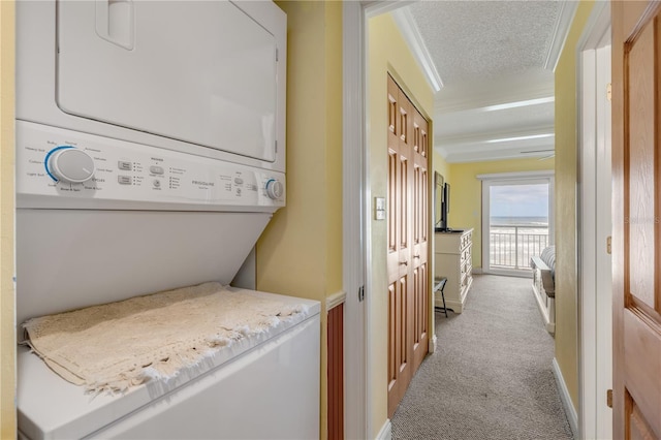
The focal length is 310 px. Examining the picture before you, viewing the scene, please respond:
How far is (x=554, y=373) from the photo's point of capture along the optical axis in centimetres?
244

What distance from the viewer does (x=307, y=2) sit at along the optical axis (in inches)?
45.6

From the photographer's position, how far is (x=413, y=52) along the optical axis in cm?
231

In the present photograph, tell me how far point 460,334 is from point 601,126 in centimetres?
237

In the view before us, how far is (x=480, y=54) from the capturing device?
8.07ft

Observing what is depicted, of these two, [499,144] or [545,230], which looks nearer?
[499,144]

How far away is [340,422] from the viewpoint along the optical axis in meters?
1.24

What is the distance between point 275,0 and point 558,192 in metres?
2.42

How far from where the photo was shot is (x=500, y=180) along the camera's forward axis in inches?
262

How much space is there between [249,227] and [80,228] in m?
0.49

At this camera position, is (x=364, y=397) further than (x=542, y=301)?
No

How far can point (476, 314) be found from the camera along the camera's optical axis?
3.93m

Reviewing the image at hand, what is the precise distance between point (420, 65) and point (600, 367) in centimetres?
230

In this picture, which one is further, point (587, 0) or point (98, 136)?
point (587, 0)

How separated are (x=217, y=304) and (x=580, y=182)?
6.31 feet

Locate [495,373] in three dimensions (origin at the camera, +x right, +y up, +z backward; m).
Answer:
(1.31, -1.22, -2.49)

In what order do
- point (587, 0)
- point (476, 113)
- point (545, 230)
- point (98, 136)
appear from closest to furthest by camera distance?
1. point (98, 136)
2. point (587, 0)
3. point (476, 113)
4. point (545, 230)

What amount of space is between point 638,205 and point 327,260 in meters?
0.85

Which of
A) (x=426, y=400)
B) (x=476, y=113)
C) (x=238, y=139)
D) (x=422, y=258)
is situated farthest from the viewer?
(x=476, y=113)

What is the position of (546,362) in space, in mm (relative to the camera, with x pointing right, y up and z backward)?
(1842, -1209, -2670)

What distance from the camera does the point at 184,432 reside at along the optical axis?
0.59m

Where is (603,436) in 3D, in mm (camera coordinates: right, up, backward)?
(1396, -1106, -1603)

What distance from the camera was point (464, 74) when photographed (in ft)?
9.32
